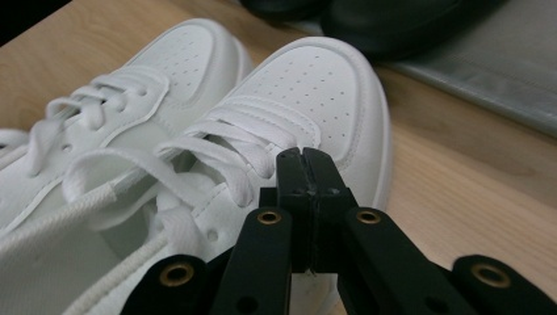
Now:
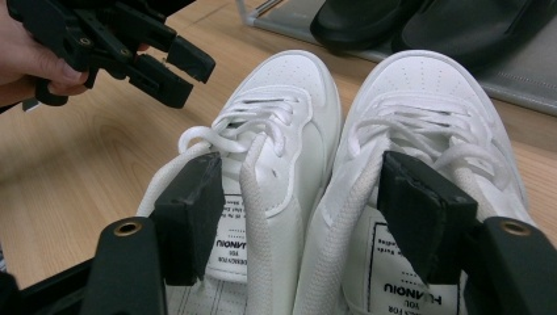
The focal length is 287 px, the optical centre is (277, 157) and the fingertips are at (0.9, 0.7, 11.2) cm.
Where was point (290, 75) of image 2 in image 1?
[175, 54]
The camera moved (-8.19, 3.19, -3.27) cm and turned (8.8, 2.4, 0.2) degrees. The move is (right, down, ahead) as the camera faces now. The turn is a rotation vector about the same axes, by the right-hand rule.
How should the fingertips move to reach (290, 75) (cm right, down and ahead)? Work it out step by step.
Match in image 1: (175, 54)
Lens distortion: small
With the camera's turn undone = (175, 54) rotated by (-8.8, -2.4, -0.2) degrees = (166, 101)
Parallax in x = 166 - 290 = -124 px
Pixels from centre = 166 - 277 = -111 px
Depth = (focal length × move right - pixels from centre × move ahead) / parallax = (287 × (-8.19) - (-111) × (-3.27)) / (-124) = (-2350.53 - 362.97) / (-124) = -2713.5 / (-124) = 21.9 cm
Right of the camera = (x - centre x) × depth / focal length = (290 - 277) × 21.9 / 287 = 1.0 cm
Down from the camera = (y - centre y) × depth / focal length = (75 - 157) × 21.9 / 287 = -6.3 cm
From the fingertips = (right, down, depth) - fingertips = (1.0, -6.3, 21.9) - (0.9, 0.7, 11.2) = (0.1, -7.0, 10.7) cm
Would closing now pinch that exact spot? no
